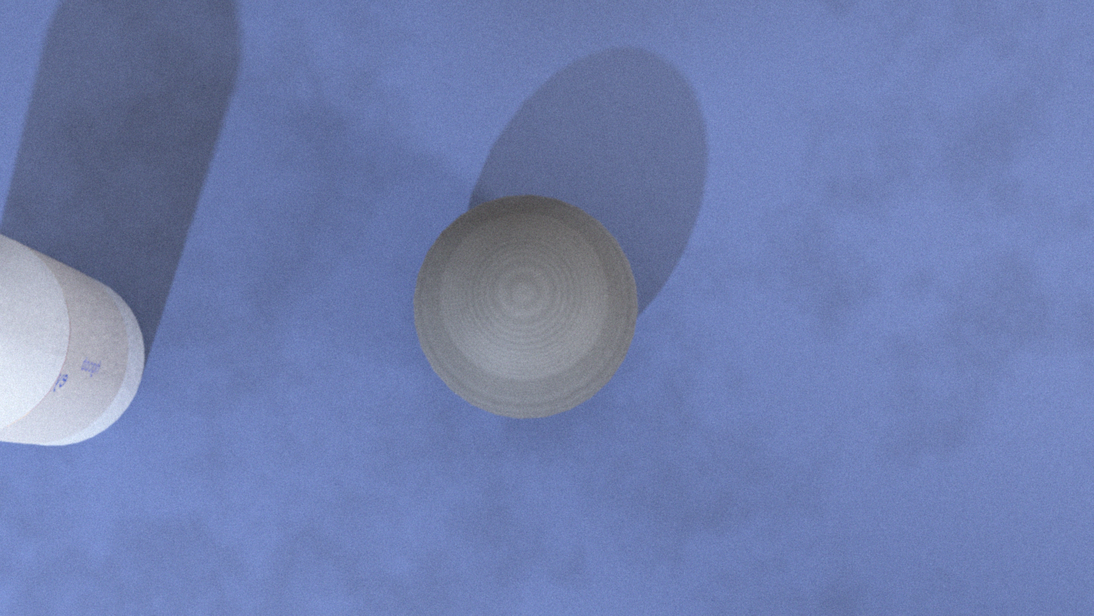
estimated 3D distance, point column 411, row 127 to the ball at column 525, row 306 ... 0.083 metres
lens-to-point column 411, row 127 distance ... 0.403 metres
range to the ball at column 525, row 306 ... 0.342 metres
point column 479, row 141 to point column 92, row 429 straight line ... 0.124 metres
d(point column 529, row 66, point column 1027, row 600) ... 0.188 metres
distance camera to point column 1027, row 600 ... 0.387 metres
point column 479, row 141 depth ... 0.402 metres
